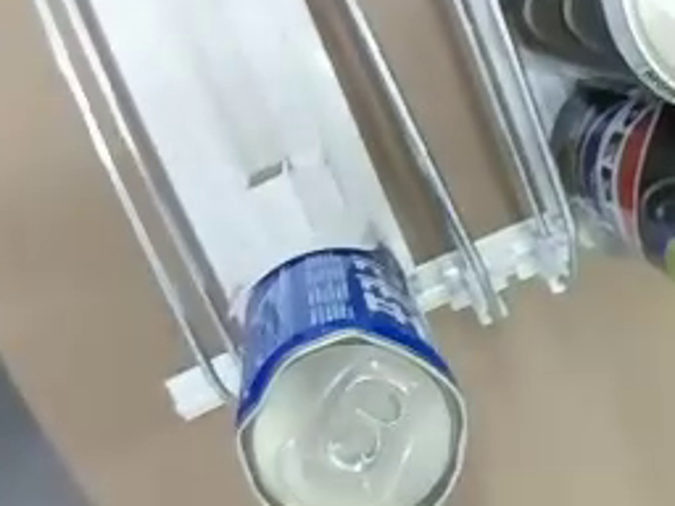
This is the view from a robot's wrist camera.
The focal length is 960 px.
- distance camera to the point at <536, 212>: 34 cm
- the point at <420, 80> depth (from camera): 33 cm
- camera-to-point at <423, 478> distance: 21 cm
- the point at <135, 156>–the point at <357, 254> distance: 10 cm
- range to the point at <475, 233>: 34 cm
